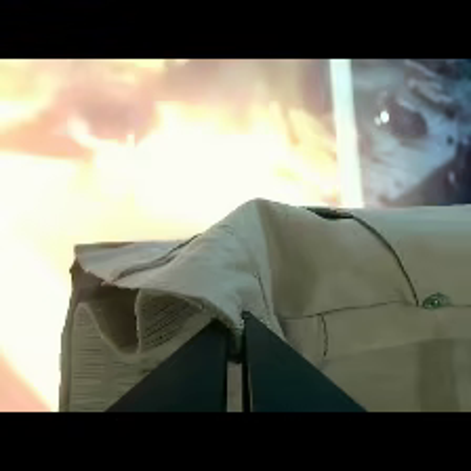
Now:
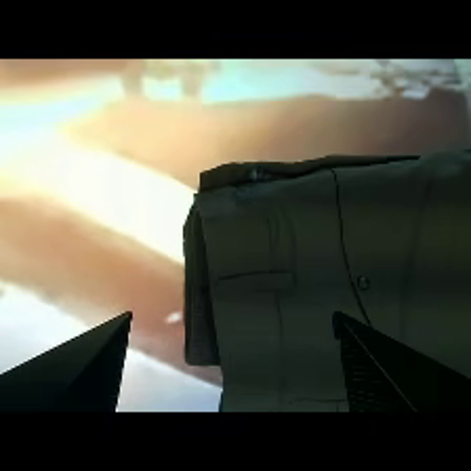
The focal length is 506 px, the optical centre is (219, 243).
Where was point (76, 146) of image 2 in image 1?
[22, 161]
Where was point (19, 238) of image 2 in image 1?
out of view
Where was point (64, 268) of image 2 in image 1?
out of view
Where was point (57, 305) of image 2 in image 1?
out of view
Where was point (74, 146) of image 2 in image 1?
[19, 160]
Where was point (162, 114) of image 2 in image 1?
[126, 159]
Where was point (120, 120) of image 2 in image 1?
[79, 151]
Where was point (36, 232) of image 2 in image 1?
out of view
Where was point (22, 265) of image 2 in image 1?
out of view
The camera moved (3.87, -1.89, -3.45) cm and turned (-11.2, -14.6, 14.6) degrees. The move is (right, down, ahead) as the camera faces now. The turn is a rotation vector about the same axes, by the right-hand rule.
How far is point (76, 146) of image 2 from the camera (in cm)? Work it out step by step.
Same point in image 1: (22, 161)
Lens distortion: small
With the camera's turn undone = (22, 161) rotated by (11.2, 14.6, -14.6) degrees = (128, 101)
Shift in x = 128 - 76 = 52 px
Pixels from centre = 128 - 219 = -91 px
Depth = (focal length × move right - pixels from centre × move ahead) / shift = (506 × 3.87 - (-91) × (-3.45)) / 52 = (1958.22 - 313.95) / 52 = 1644.27 / 52 = 31.6 cm
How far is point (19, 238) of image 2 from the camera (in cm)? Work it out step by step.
Same point in image 1: out of view, so can't triangulate
Depth ≈ 30.9 cm
